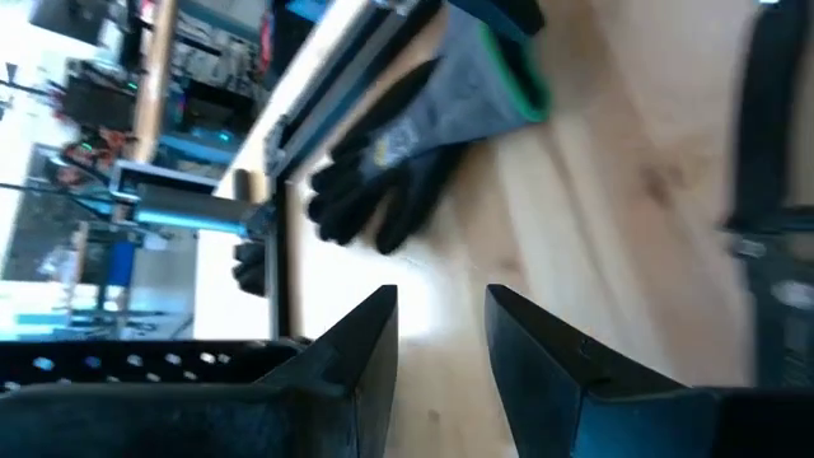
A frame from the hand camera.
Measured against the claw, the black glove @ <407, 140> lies left.
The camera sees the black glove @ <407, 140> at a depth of 30.1 centimeters.
